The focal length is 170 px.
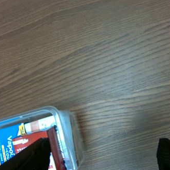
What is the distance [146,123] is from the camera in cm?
31.8

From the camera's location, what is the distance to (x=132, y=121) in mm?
326

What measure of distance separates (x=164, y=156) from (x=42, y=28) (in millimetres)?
388

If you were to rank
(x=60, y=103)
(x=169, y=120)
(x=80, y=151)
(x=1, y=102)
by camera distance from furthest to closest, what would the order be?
(x=1, y=102) > (x=60, y=103) > (x=80, y=151) > (x=169, y=120)

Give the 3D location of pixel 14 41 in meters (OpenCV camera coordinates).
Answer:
(-0.166, -0.104, 0.419)

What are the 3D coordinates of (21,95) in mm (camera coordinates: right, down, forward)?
(-145, 24, 401)

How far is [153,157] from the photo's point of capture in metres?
0.309

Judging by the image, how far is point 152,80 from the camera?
0.323m

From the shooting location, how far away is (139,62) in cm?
33.3

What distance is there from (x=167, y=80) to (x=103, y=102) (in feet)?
0.440

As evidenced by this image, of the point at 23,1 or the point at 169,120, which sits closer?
the point at 169,120

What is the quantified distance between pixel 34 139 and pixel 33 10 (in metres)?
0.297

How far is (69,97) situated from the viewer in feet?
1.207

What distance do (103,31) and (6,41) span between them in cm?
24.1

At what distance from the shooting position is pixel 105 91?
1.138 feet

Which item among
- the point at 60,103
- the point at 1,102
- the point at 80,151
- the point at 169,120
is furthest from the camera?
the point at 1,102

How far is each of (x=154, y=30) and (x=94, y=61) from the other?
138mm

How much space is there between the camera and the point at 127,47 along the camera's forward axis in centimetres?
34.3

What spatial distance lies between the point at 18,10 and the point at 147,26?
308 millimetres

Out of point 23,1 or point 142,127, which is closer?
point 142,127

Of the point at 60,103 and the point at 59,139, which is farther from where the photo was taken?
the point at 60,103

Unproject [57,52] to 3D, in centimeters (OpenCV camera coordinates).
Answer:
(-6.0, -7.3, 38.5)

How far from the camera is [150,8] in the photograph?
0.337m
